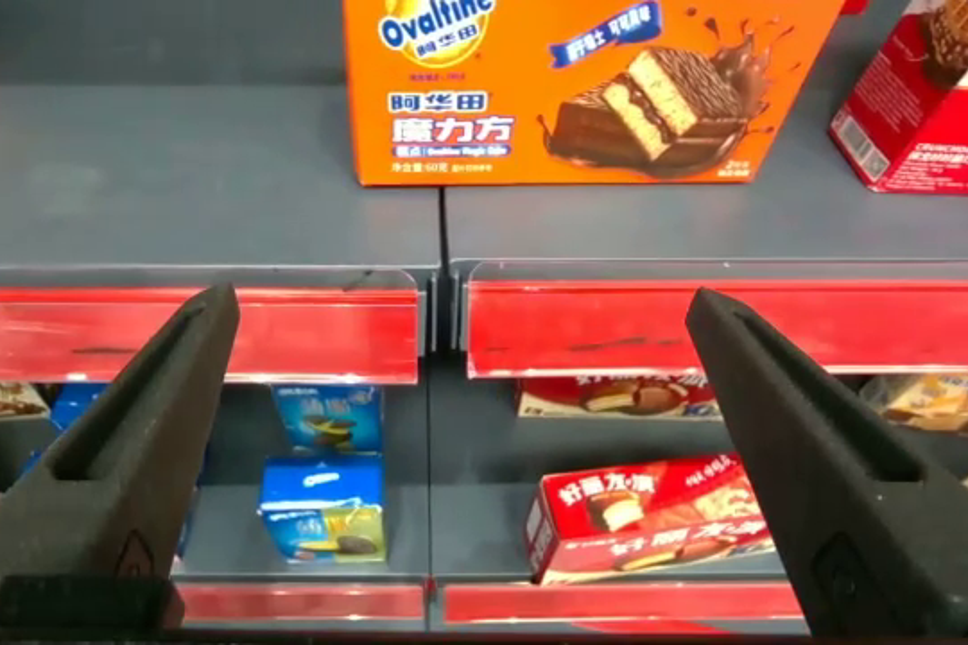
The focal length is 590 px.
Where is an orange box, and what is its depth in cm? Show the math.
Pixel: (590, 90)
Edge pixels: (348, 93), (795, 93)
Size in the image = 795 - 348 = 447 px
Actual size ≈ 17.2 cm
Depth = focal length · actual size / size in the image = 590 · 17.2 / 447 = 22.7 cm
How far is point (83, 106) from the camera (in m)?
0.304
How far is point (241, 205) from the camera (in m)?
0.253
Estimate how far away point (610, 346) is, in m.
0.234
